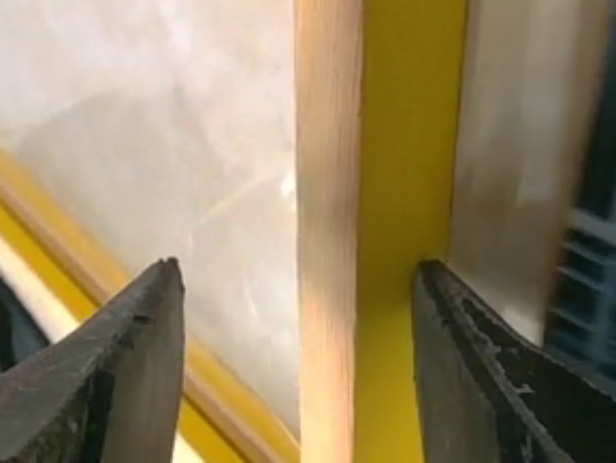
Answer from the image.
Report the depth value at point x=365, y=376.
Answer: 0.15 meters
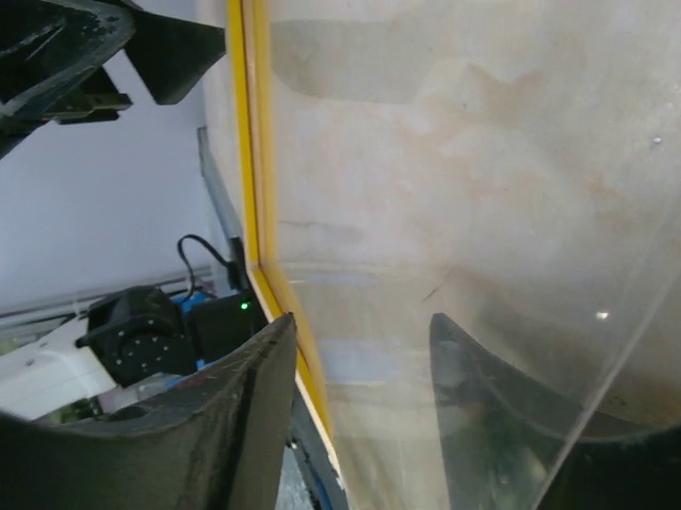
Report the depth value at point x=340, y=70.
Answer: 0.20 meters
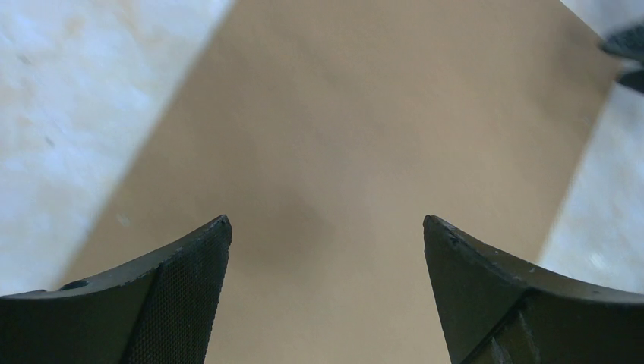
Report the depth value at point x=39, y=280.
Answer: 0.18 meters
